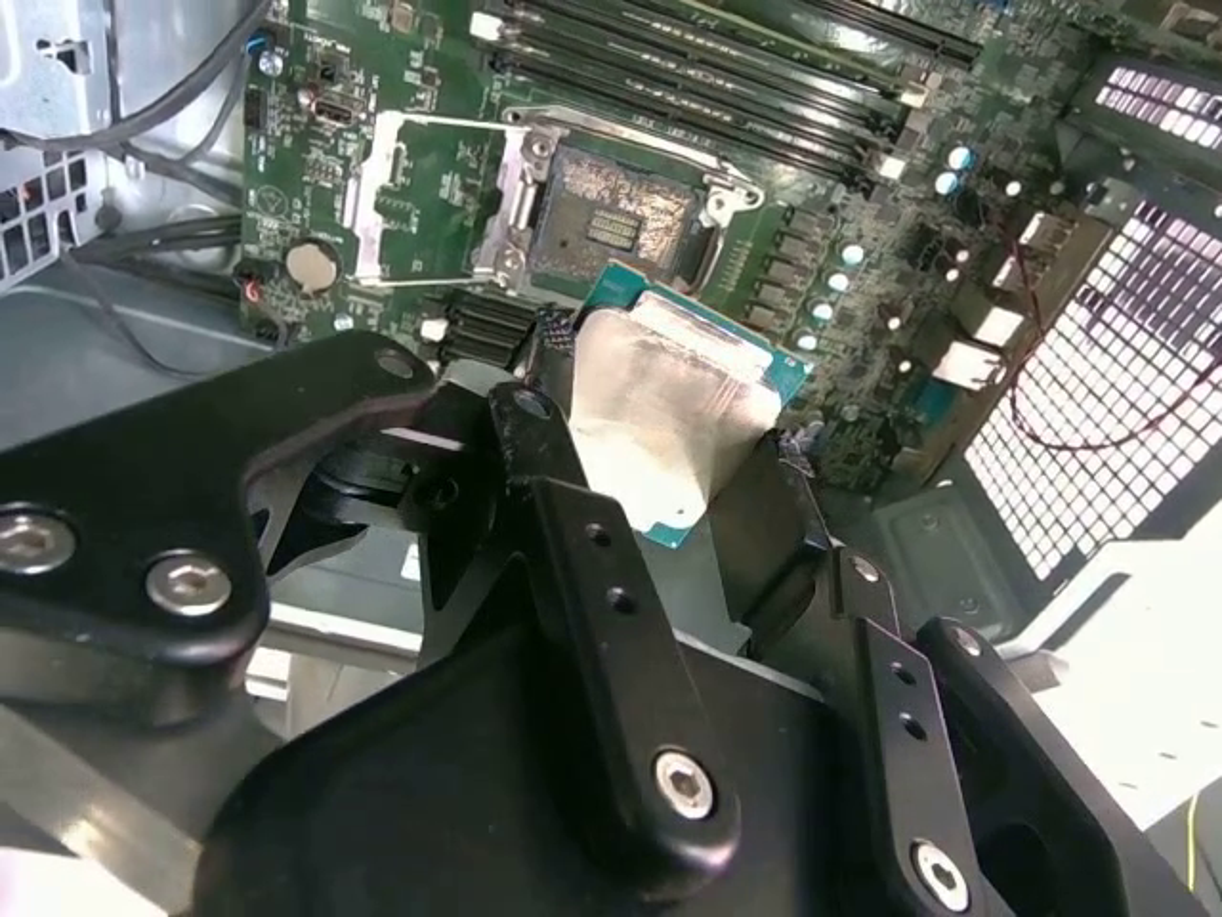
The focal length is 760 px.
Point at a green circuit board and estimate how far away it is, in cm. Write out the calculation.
Pixel: (842, 190)
Edges: (245, 245), (1003, 245)
Apparent size = 1003 - 245 = 758 px
Actual size ≈ 30.2 cm
Distance = focal length · actual size / apparent size = 760 · 30.2 / 758 = 30.3 cm
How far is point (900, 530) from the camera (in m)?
0.306
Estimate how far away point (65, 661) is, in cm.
5.5
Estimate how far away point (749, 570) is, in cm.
13.4
